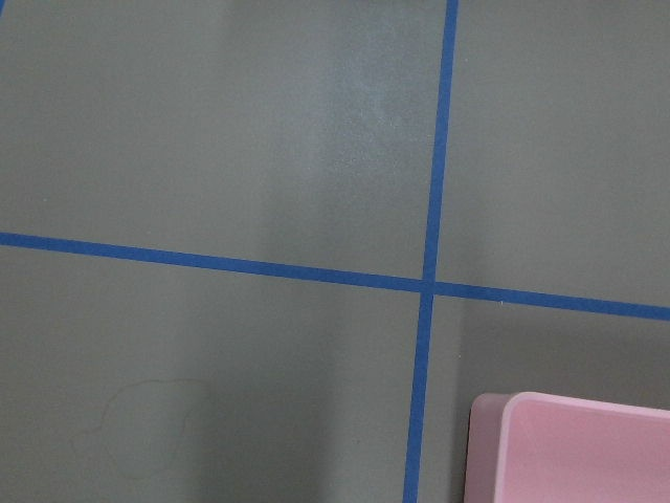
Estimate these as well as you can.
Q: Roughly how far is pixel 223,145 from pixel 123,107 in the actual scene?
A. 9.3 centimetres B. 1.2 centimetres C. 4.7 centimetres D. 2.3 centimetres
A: A
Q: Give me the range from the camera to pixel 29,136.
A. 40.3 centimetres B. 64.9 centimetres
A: A
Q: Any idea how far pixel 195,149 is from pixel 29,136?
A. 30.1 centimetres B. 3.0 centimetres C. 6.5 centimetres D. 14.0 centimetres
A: D
